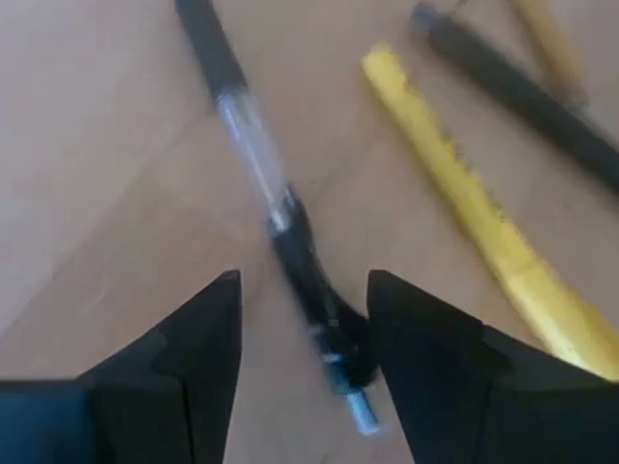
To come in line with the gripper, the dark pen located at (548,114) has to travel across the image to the left.
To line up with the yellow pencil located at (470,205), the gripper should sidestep right.
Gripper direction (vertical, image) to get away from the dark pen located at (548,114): down.
